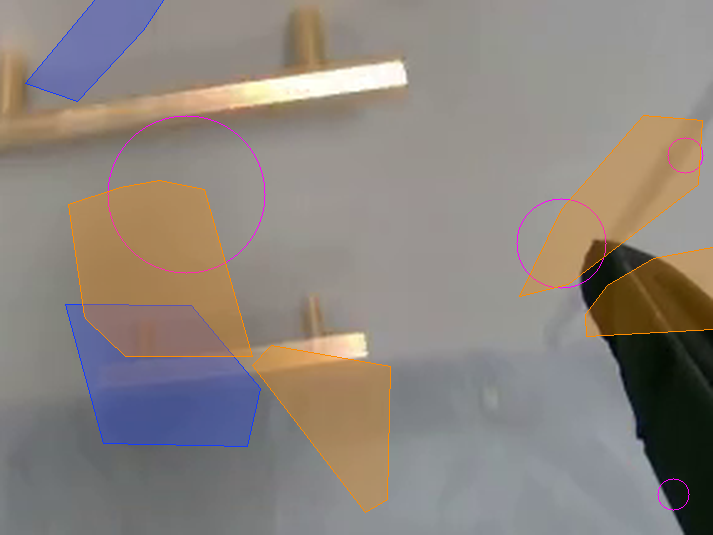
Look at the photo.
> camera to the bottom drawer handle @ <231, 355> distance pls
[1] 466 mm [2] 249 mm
[1]
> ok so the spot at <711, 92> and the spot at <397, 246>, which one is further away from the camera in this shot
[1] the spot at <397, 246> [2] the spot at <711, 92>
[1]
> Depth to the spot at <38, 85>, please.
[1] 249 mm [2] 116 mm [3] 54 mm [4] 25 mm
[1]
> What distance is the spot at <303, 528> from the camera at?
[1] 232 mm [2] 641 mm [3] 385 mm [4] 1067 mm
[2]
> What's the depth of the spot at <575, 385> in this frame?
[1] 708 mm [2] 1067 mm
[1]
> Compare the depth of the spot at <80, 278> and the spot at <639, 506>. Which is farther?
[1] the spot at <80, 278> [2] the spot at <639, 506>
[2]
